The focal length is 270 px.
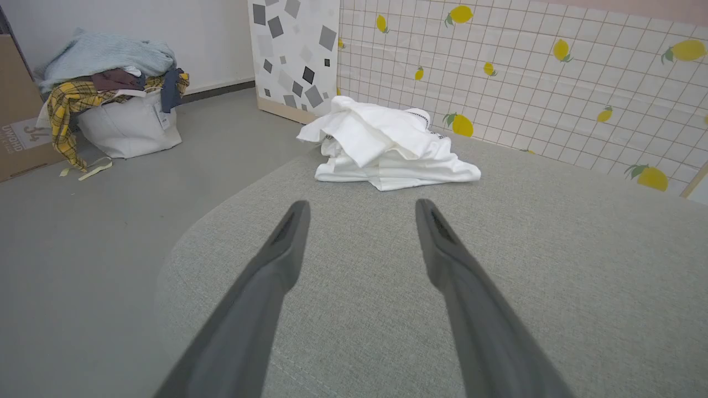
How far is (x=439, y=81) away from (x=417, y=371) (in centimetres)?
98.7

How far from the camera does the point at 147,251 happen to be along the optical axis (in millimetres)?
710

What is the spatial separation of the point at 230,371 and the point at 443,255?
0.199 feet

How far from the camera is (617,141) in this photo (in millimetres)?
782

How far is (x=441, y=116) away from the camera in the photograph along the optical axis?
40.75 inches

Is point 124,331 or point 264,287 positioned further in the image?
point 124,331

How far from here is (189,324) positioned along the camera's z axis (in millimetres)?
237

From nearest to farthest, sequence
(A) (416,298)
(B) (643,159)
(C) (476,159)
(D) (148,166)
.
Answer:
(A) (416,298) < (C) (476,159) < (B) (643,159) < (D) (148,166)

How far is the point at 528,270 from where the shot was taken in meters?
0.252

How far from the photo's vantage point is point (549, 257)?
0.265 metres

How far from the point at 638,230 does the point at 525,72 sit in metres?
0.705

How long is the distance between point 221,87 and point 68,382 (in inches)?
64.99

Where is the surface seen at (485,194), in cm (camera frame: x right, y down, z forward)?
(17.2, 0.6, 34.8)

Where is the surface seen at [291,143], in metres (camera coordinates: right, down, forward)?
(-0.282, -0.215, 1.256)

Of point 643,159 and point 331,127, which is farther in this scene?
point 643,159

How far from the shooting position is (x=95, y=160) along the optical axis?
1.037 metres

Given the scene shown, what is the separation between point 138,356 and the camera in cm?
50.8
